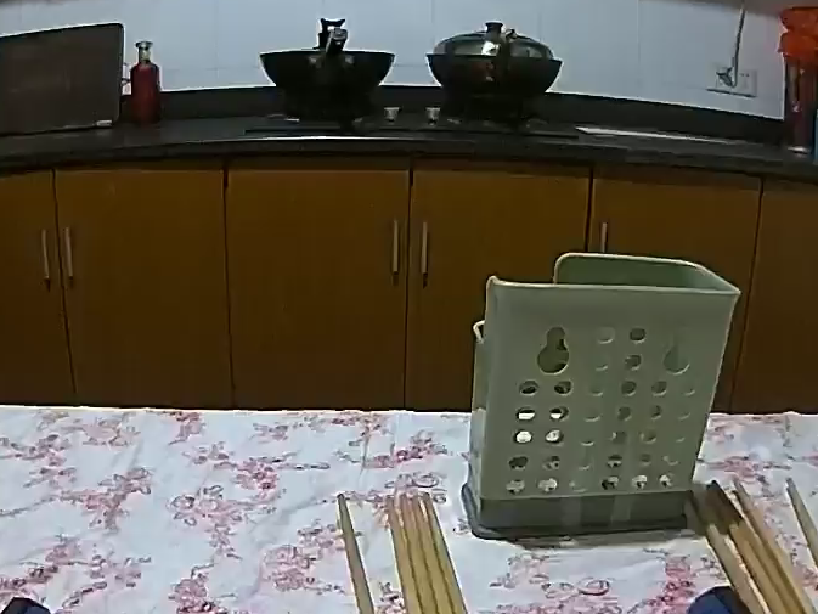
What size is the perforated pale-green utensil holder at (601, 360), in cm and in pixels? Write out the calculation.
Real size ≈ 15.7 cm
Edges: (590, 533), (611, 255)
Size in the image = √((611 − 590)² + (533 − 255)²) = 279 px
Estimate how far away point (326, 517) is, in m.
0.422
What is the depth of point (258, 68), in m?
1.928
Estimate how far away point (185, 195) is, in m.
1.496
